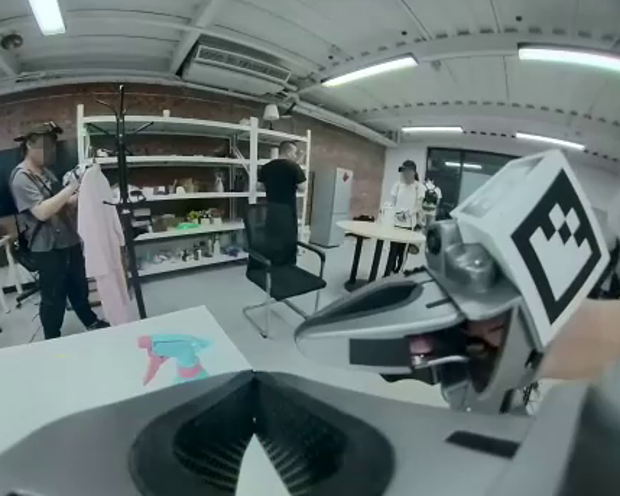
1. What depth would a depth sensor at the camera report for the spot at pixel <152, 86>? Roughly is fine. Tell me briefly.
Maybe 2.1 m.
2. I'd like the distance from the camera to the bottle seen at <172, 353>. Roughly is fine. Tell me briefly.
The camera is 0.4 m from the bottle seen at <172, 353>.
